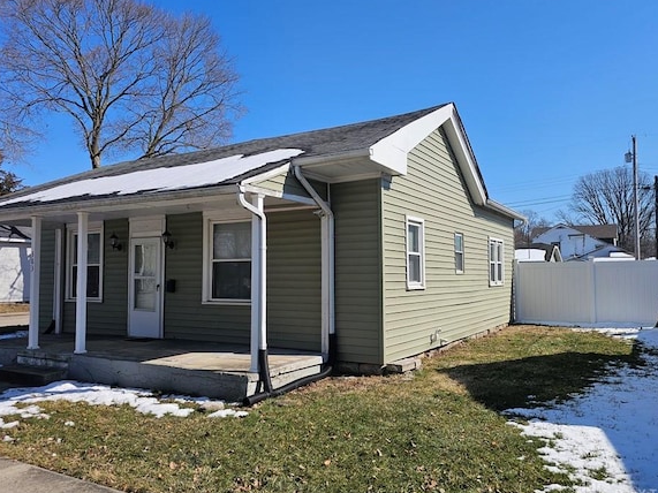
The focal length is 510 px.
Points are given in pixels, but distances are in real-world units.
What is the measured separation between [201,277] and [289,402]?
394 centimetres

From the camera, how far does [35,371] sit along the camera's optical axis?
312 inches

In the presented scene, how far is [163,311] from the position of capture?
9875 mm

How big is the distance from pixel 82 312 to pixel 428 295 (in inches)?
232

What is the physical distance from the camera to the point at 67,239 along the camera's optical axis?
1150cm

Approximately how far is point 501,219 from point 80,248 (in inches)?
449

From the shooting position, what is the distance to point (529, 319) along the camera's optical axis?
51.3 ft

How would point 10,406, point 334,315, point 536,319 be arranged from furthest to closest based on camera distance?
point 536,319 > point 334,315 > point 10,406

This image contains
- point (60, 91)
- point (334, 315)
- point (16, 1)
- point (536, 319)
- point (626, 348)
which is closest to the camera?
point (334, 315)

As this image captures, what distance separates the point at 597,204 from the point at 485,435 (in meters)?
62.2

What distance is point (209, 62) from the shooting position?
2818 cm

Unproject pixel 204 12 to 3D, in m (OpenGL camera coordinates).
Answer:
(-6.82, 12.88, -27.78)

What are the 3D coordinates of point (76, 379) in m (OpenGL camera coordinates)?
(-3.92, -2.07, -8.01)

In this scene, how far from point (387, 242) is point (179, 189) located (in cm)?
319

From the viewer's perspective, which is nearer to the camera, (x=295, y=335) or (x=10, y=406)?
(x=10, y=406)

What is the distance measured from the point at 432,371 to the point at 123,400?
4506mm

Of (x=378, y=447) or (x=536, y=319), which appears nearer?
(x=378, y=447)

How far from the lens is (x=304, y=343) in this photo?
26.9ft

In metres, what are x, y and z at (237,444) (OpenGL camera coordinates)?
(-0.85, -1.85, -4.79)

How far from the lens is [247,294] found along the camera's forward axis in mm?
8915

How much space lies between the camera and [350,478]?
3.97 m

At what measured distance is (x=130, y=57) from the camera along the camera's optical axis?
26.2m

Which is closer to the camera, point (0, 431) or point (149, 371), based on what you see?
point (0, 431)
